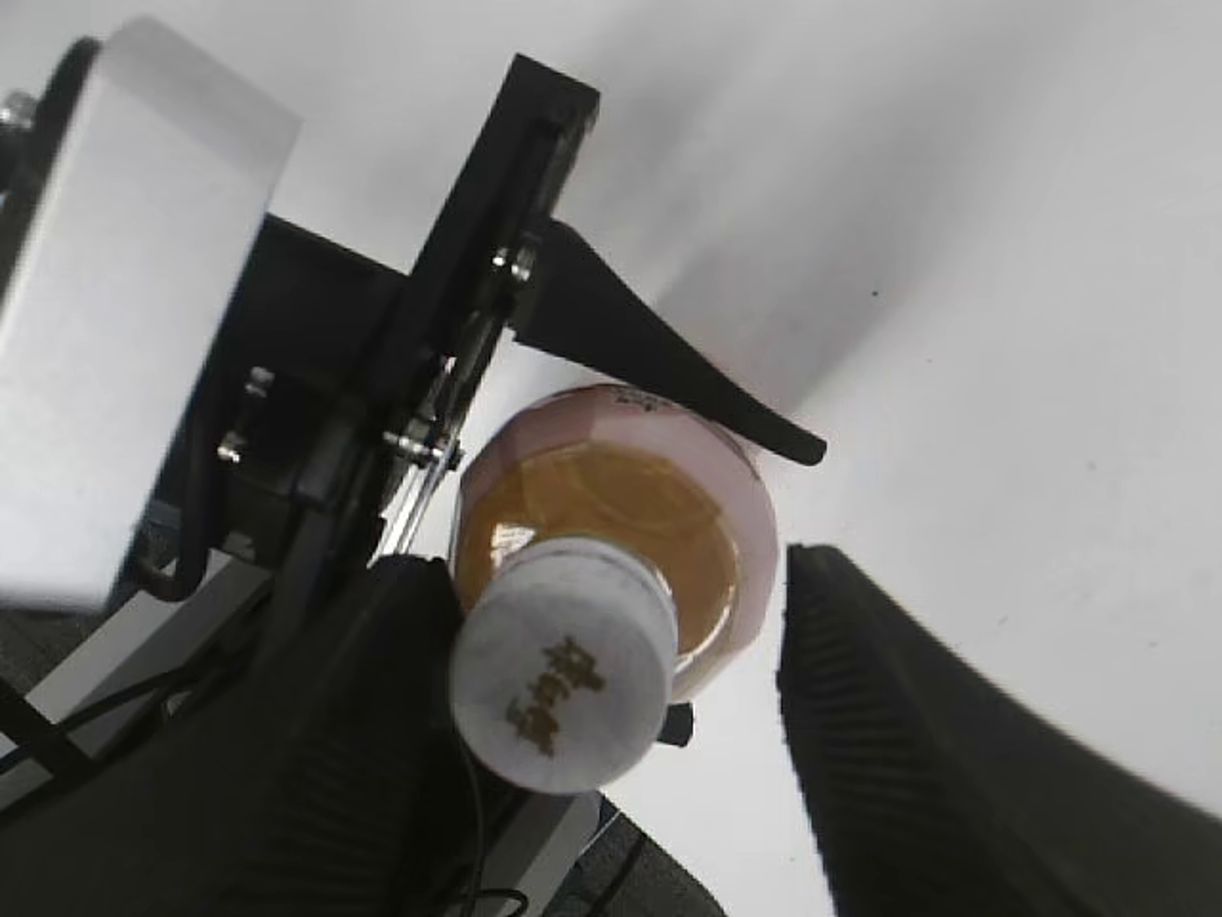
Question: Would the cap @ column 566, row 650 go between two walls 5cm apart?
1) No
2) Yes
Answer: 2)

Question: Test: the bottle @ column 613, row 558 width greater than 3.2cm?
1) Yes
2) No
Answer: 1)

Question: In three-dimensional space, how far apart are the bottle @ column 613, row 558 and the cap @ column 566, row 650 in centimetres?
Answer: 1.7cm

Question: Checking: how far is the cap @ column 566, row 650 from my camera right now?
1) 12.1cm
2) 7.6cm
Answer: 1)

